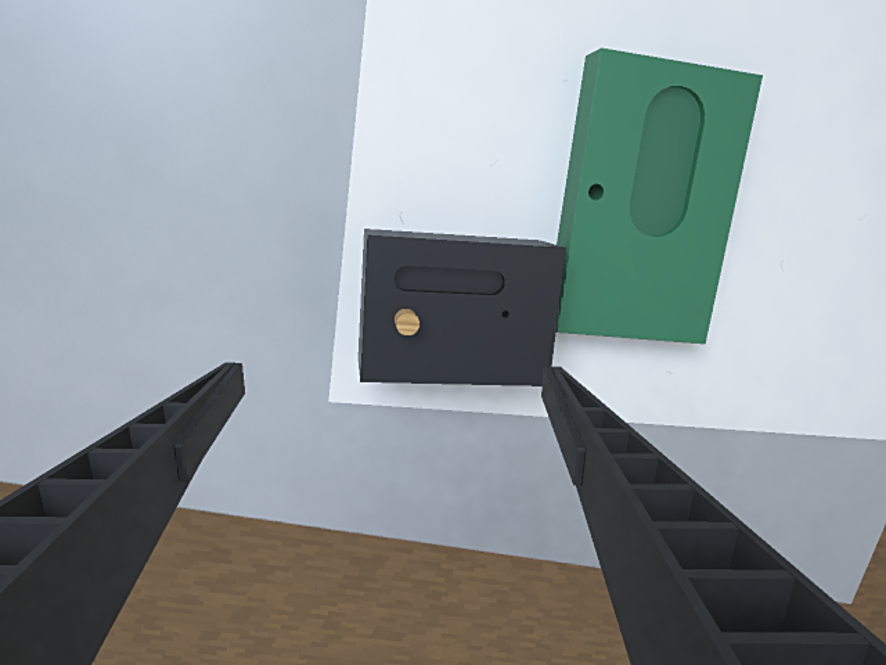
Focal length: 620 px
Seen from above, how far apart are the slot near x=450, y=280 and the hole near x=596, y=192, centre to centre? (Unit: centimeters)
9 centimeters
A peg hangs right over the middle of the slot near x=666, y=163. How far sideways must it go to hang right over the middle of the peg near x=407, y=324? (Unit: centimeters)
16 centimeters
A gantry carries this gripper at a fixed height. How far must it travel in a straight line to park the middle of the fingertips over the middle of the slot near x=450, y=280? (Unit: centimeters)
4 centimeters
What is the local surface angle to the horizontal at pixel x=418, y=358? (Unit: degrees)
0°
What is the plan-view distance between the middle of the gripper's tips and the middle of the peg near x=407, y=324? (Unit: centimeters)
2 centimeters
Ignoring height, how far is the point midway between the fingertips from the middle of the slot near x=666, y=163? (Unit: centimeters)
17 centimeters
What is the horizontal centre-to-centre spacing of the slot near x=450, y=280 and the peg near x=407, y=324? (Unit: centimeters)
3 centimeters
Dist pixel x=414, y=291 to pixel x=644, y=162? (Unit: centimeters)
15 centimeters
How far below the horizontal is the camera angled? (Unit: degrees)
74°
